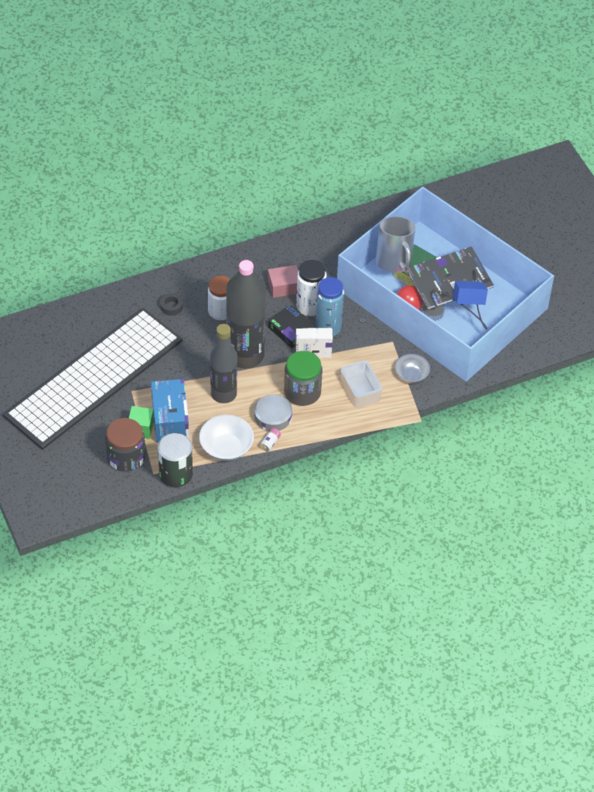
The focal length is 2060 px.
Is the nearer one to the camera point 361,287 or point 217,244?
point 361,287

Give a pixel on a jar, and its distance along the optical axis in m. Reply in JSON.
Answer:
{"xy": [125, 444], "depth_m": 4.466}

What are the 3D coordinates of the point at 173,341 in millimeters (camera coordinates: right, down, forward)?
(-284, -126, 4742)

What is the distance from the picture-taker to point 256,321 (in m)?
4.593

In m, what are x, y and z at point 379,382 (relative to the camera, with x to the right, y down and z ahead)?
(0.186, -0.031, 4.653)

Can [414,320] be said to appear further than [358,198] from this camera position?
No

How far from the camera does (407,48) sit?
6.484 m

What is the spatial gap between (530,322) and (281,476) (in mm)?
975

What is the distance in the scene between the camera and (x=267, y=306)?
4.830 metres

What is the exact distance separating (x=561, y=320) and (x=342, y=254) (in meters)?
0.539

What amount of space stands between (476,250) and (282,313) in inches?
19.70

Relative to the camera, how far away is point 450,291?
4751mm

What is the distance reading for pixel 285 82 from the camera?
6.379m

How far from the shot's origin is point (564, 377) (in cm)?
571.3

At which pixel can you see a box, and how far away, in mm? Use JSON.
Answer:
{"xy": [315, 341], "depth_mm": 4692}

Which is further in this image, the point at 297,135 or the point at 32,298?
the point at 297,135

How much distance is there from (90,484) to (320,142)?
203.4 centimetres

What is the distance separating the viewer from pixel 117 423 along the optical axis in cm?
449.9

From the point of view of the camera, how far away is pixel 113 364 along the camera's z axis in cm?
469.4
